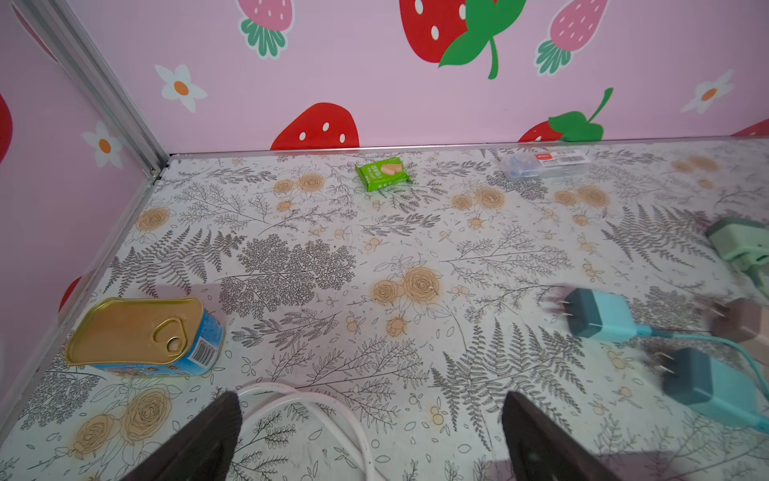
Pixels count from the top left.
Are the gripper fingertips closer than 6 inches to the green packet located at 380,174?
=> no
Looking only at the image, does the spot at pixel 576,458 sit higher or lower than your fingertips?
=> lower
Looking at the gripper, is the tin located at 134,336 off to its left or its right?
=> left
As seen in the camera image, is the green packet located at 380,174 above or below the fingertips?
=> above
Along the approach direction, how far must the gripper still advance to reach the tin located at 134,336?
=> approx. 11.2 centimeters
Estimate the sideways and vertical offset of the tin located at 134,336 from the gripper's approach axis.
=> left 19.6 centimeters, down 7.0 centimeters
